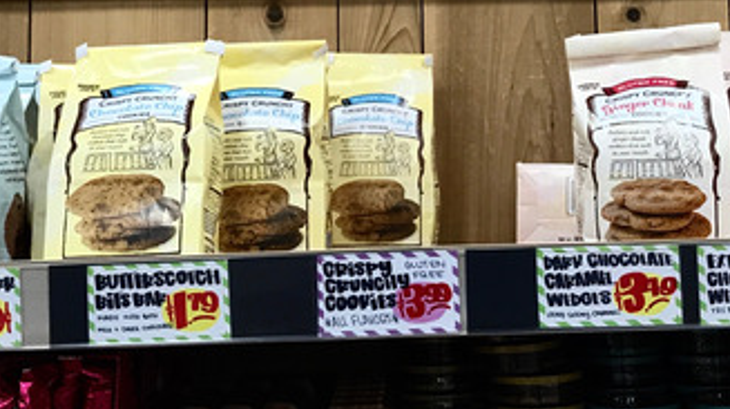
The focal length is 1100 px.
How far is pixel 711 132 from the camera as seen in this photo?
1.35m

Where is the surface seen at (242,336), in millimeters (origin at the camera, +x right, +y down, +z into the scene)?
(-123, 132, 1131)

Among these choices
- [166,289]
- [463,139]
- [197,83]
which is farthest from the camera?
[463,139]

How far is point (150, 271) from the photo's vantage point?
3.71 ft

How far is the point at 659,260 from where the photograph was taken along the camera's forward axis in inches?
43.7

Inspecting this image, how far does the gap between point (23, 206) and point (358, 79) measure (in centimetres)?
49

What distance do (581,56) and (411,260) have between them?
0.50 meters

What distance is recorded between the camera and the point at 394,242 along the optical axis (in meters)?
1.50

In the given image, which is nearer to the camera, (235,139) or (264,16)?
(235,139)

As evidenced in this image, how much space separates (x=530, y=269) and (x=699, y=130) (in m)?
0.37

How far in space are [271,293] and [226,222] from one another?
32 centimetres

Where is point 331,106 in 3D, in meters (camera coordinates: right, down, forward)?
(-0.05, -0.14, 1.55)

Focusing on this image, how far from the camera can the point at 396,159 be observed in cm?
151

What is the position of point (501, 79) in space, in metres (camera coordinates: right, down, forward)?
(0.22, -0.20, 1.76)

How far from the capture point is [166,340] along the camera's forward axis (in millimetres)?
1124

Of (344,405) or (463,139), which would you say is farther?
(463,139)

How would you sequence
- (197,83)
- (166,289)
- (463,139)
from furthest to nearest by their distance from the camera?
1. (463,139)
2. (197,83)
3. (166,289)

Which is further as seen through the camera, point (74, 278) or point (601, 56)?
point (601, 56)

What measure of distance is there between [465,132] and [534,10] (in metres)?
0.23

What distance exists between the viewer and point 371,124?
4.98ft

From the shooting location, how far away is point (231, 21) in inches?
70.0

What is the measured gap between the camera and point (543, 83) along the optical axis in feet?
5.77

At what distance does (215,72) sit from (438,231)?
0.51m
